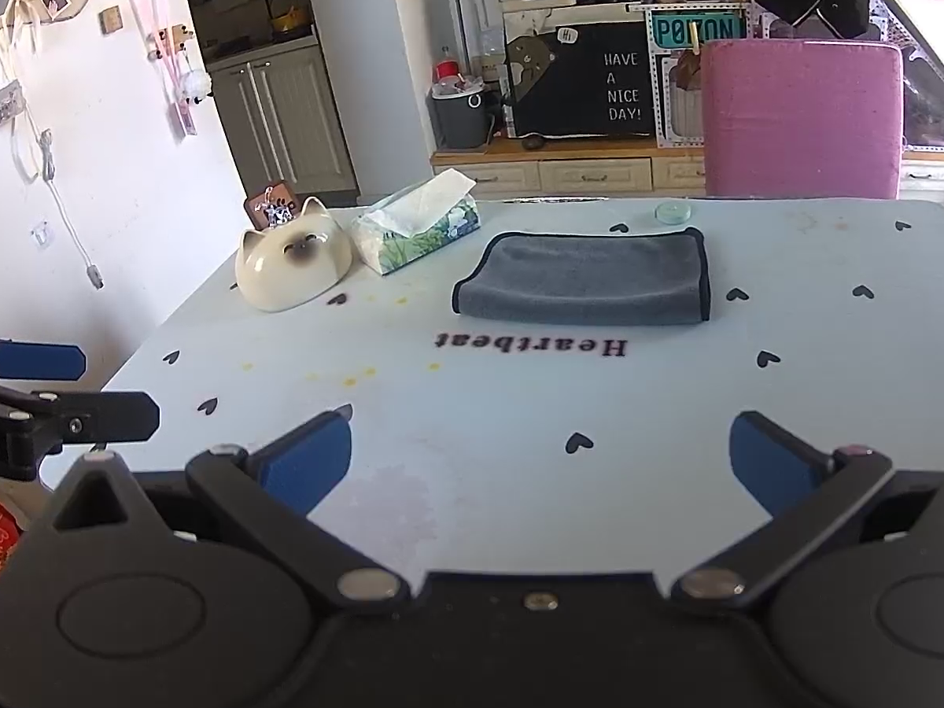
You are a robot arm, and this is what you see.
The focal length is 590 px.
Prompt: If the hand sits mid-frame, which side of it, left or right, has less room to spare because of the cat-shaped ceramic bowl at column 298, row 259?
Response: Left

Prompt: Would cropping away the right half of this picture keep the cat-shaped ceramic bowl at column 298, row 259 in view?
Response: Yes

